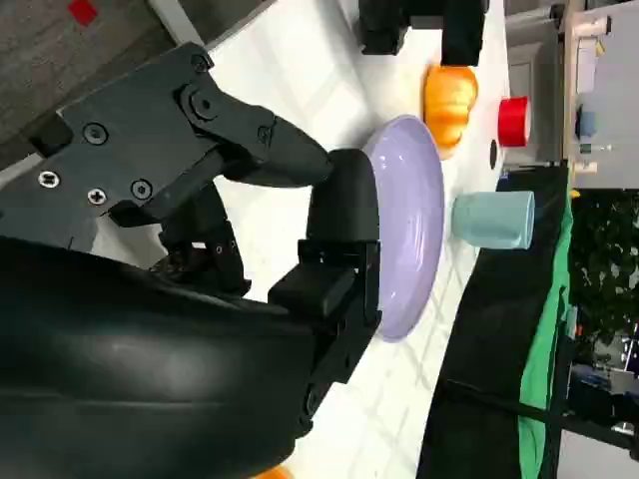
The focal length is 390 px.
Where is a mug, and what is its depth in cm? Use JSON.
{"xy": [493, 221], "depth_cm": 50.8}
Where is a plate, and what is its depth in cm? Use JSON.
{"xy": [409, 230], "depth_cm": 40.0}
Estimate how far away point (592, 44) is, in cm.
152.9
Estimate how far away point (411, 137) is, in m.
0.36
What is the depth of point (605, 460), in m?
1.51
